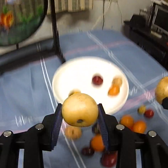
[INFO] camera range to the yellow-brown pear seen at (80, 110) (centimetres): 10.2
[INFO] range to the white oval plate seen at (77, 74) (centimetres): 41.7
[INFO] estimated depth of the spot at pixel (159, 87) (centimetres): 13.3
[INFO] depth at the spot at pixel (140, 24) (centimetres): 102.5
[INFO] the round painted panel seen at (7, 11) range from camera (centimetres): 25.2
